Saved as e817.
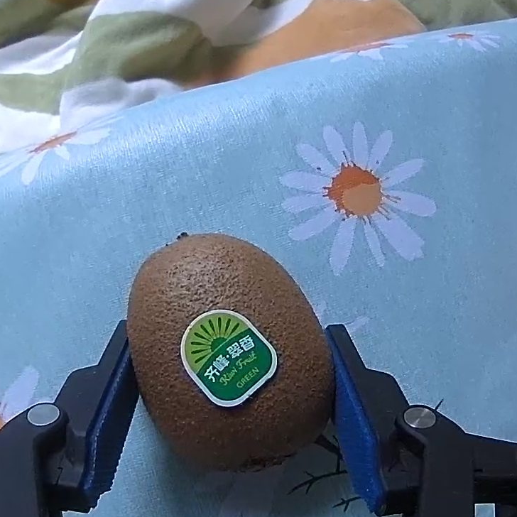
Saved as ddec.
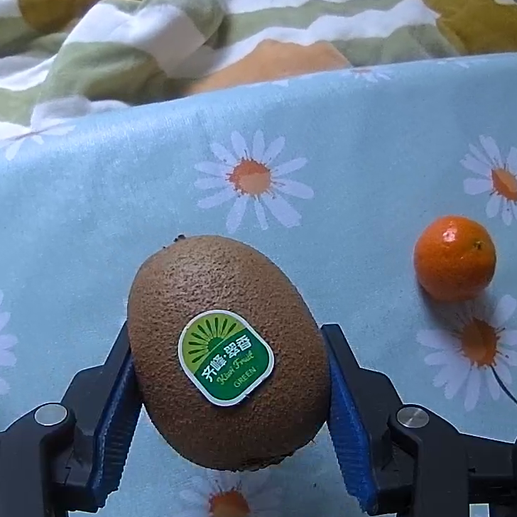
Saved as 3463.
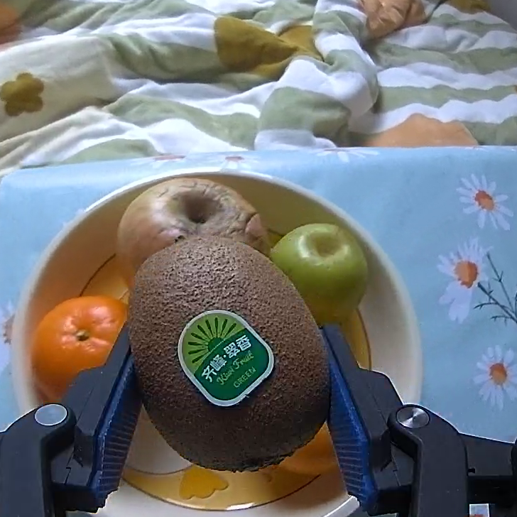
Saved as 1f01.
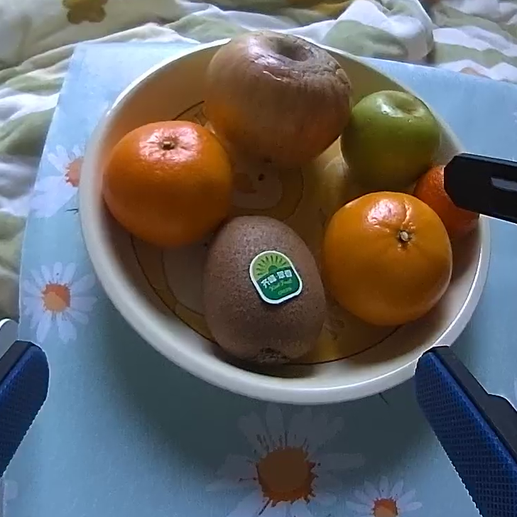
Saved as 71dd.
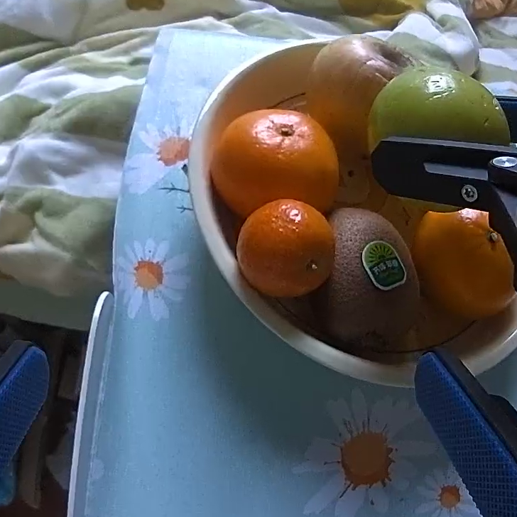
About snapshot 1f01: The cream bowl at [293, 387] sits 14.9 centimeters from the camera.
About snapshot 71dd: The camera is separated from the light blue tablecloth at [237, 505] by 15.2 centimeters.
